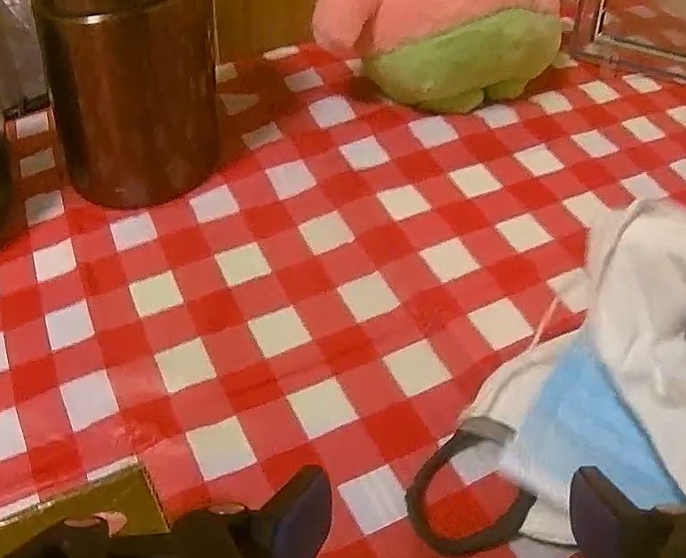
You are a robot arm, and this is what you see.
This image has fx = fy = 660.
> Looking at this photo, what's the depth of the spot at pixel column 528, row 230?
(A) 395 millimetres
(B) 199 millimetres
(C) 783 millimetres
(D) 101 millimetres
A
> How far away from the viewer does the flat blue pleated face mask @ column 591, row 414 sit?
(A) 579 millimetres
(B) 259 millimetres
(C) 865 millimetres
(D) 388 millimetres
B
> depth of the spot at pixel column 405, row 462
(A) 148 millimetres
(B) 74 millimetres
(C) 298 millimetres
C
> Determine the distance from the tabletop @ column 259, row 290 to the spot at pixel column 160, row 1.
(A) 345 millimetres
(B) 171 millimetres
B
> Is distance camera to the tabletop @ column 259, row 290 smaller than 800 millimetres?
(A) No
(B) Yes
B
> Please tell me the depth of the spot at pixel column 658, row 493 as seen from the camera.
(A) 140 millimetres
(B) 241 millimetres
B
